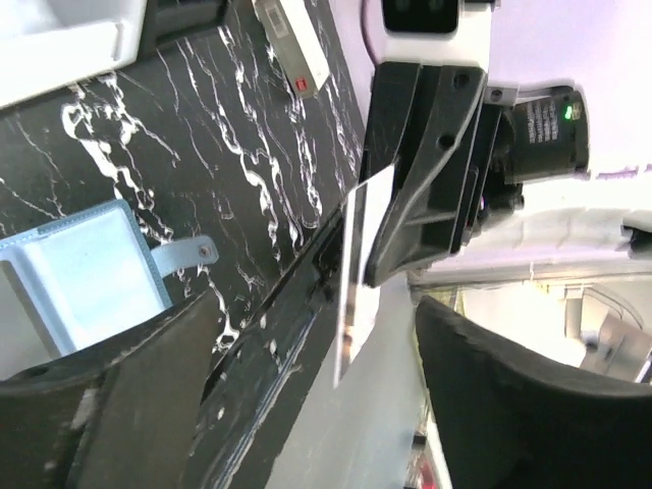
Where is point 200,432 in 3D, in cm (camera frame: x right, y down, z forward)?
(-9.2, 14.3, 30.6)

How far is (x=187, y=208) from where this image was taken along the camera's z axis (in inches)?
12.56

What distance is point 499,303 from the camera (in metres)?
0.892

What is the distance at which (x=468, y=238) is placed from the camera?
23.0 centimetres

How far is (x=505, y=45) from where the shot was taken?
62.9cm

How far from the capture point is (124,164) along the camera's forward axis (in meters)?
0.271

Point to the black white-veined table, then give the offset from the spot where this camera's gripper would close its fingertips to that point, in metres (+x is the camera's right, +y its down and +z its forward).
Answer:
(204,132), offset (-0.097, -0.118, 0.196)

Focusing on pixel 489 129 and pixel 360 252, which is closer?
pixel 360 252

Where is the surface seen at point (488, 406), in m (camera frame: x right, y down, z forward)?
(0.034, 0.032, 0.080)

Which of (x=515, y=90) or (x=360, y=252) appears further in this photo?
(x=515, y=90)

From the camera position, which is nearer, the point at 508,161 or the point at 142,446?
the point at 142,446

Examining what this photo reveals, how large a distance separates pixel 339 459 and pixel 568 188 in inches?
15.91

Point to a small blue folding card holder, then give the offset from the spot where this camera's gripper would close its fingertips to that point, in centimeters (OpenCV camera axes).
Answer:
(77, 281), offset (-13.6, 0.1, 7.7)

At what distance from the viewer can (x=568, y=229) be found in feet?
1.352

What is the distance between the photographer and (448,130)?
0.192 m

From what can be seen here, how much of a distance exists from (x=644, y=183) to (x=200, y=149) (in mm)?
388

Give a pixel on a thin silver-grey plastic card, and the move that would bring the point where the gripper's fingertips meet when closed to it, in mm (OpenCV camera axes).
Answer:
(351, 294), offset (15, 0, 11)

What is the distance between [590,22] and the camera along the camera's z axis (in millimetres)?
573

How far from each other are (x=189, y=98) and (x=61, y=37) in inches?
5.59
